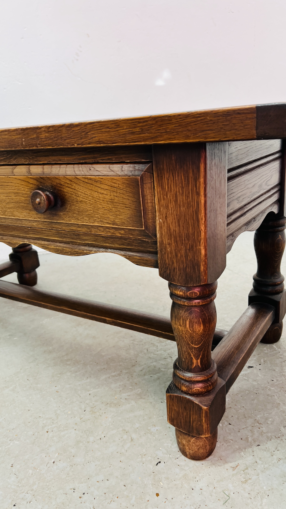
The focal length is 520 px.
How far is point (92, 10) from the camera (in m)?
2.032
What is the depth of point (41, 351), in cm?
116.3
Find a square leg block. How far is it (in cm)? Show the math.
Position in the image: (196, 409)
Endpoints: (167, 412), (225, 407)
Span in the image = sqrt((225 - 167)^2 + (412 - 407)^2) = 58 px
True span ≈ 8.7 cm
Distance from the camera = focal length * true span / span in the image = 520 * 8.7 / 58 = 78.0 cm
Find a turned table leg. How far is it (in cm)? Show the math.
Position in the image: (195, 371)
Endpoints: (192, 287), (197, 458)
Span in the image = sqrt((197 - 192)^2 + (458 - 287)^2) = 171 px
True span ≈ 25.2 cm
Distance from the camera = focal length * true span / span in the image = 520 * 25.2 / 171 = 76.6 cm
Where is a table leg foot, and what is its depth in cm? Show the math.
Position in the image: (26, 263)
Endpoints: (22, 244), (30, 285)
Span in the image = sqrt((30 - 22)^2 + (285 - 244)^2) = 42 px
True span ≈ 12.3 cm
Distance from the camera = focal length * true span / span in the image = 520 * 12.3 / 42 = 152.3 cm
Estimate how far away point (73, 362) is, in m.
1.102
